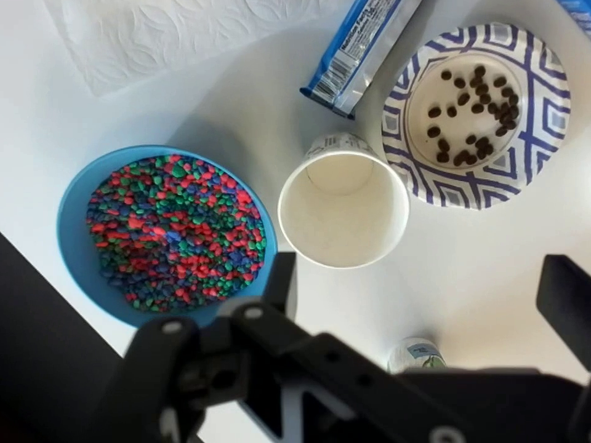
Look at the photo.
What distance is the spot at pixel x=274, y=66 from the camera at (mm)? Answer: That's 373 mm.
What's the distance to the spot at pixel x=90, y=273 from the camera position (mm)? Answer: The depth is 404 mm.
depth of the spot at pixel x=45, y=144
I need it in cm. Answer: The camera is 41.2 cm from the spot at pixel x=45, y=144.
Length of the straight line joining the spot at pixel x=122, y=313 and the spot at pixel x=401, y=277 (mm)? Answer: They're about 263 mm apart.
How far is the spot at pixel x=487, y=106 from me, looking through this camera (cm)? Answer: Depth: 37.3 cm.
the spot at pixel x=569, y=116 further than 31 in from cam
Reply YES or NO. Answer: NO
